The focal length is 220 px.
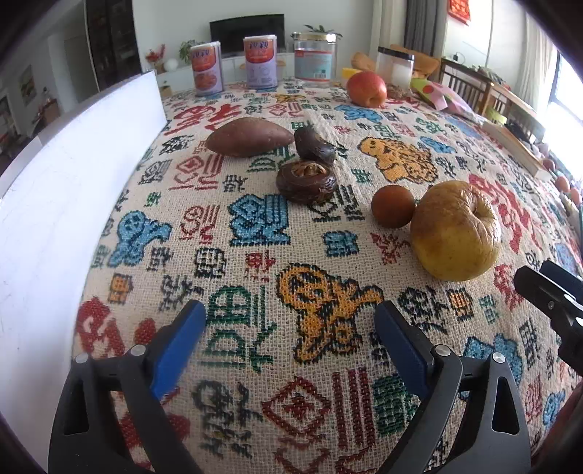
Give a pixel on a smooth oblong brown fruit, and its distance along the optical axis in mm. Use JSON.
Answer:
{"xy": [250, 138], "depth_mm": 187}

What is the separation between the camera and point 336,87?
1.315ft

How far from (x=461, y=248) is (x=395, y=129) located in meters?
0.242

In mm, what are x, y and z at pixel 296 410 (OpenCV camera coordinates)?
(4, 79, 84)

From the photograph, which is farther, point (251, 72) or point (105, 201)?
point (251, 72)

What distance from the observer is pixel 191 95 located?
400mm

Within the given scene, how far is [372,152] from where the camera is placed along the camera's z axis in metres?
0.216

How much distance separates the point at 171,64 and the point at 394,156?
9.929 ft

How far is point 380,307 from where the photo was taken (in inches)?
4.10

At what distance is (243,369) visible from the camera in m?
0.097

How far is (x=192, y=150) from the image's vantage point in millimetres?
224

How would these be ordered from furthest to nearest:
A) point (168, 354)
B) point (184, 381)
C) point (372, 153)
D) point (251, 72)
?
point (251, 72)
point (372, 153)
point (184, 381)
point (168, 354)

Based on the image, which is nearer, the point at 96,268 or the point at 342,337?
the point at 342,337

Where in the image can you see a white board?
(69,204)

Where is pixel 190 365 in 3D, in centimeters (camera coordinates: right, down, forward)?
(-5.1, 6.4, 9.6)

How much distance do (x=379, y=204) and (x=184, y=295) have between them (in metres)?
0.138

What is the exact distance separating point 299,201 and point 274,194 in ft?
0.083

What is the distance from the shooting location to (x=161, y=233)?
150 mm

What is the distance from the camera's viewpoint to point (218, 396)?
0.286ft
